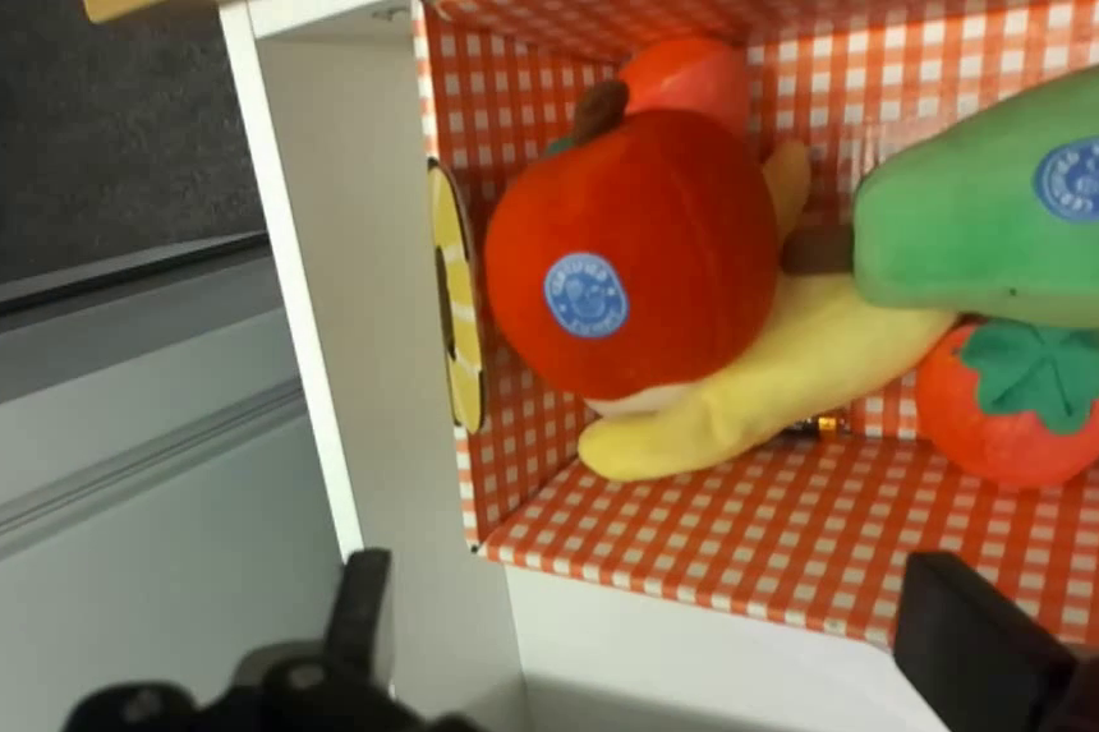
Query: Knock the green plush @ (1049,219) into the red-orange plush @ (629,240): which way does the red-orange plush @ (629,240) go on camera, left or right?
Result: left
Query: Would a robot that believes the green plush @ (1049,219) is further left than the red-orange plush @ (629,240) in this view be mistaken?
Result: yes
